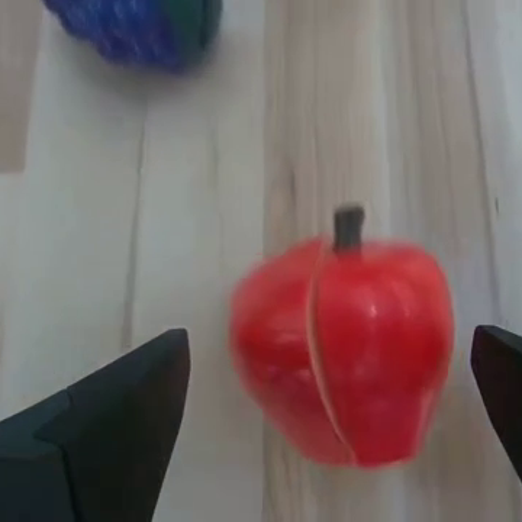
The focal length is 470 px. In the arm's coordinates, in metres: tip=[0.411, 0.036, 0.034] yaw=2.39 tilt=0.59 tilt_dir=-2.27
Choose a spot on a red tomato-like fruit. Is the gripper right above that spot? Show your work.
Red tomato-like fruit: at (341, 311)
Spot straight below the gripper: (332, 344)
Offset right in the picture ≈ 0.002 m
Offset up in the picture ≈ 0.007 m
Picture right, in the arm's axes = (cos(yaw), sin(yaw)) = (cos(2.39), sin(2.39)) = (-0.731, 0.683)
Picture up, in the arm's axes = (-sin(yaw), cos(yaw)) = (-0.683, -0.731)
Move = offset right × picture right + offset up × picture up = 0.002 × (-0.731, 0.683) + 0.007 × (-0.683, -0.731) = (-0.006, -0.004) m
Target = tip + move = (0.411, 0.036) + (-0.006, -0.004) = (0.405, 0.032) m
Length of the move = √((-0.006)² + (-0.004)²) = 0.007 m
Lined up (within 0.02 m)? 0.007 < 0.02, so yes
